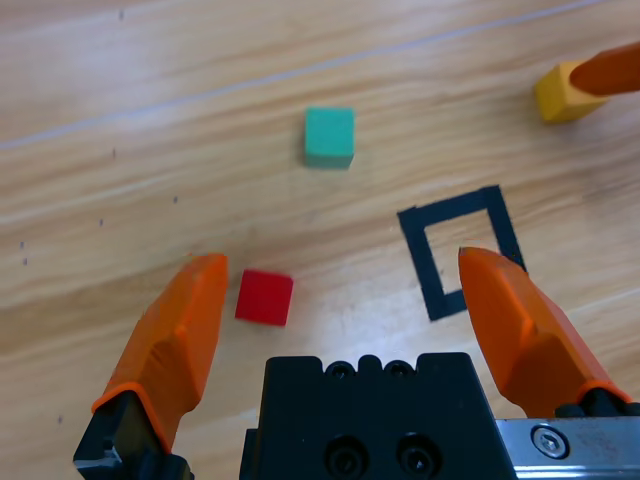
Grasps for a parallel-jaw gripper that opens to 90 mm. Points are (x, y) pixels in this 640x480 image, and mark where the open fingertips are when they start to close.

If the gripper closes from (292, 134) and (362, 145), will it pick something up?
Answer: Yes

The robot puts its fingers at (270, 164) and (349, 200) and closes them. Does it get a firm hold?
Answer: No

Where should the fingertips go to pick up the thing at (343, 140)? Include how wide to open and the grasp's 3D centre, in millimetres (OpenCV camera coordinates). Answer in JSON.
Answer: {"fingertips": [[293, 143], [360, 145]], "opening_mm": 60, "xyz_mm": [7, -88, 352]}

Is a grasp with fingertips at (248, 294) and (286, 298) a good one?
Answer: No

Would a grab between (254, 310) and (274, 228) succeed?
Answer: No

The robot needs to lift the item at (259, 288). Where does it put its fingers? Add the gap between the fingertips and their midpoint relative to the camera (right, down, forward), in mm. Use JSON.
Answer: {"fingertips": [[231, 290], [303, 303]], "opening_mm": 62, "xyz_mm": [-44, 46, 335]}

